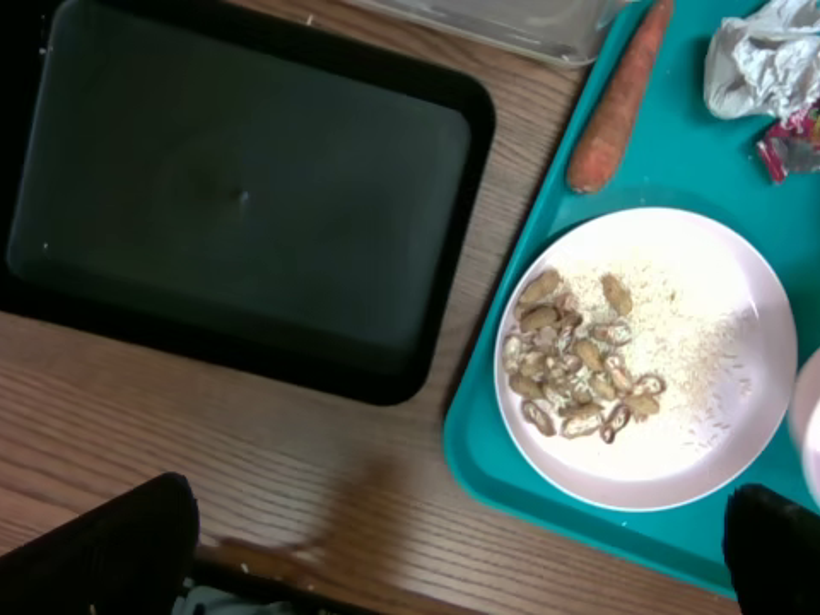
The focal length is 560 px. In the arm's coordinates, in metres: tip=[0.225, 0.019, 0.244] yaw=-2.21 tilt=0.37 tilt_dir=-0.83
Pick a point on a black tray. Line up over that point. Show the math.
Black tray: pixel (212, 214)
Spot straight below the gripper: (431, 330)
Offset right in the image ≈ -0.129 m
Offset up in the image ≈ 0.068 m
Image right, in the arm's axes = (cos(yaw), sin(yaw)) = (cos(-2.21), sin(-2.21)) = (-0.597, -0.803)
Image up, in the arm's axes = (-sin(yaw), cos(yaw)) = (0.803, -0.597)
Move = offset right · image right + offset up · image up = -0.129 · (-0.597, -0.803) + 0.068 · (0.803, -0.597) = (0.132, 0.063) m
Goal = tip + move = (0.225, 0.019) + (0.132, 0.063) = (0.357, 0.082) m
Distance to move = √(0.132² + 0.063²) = 0.146 m
Lined up already (within 0.02 m)? 0.146 ≥ 0.02, so no
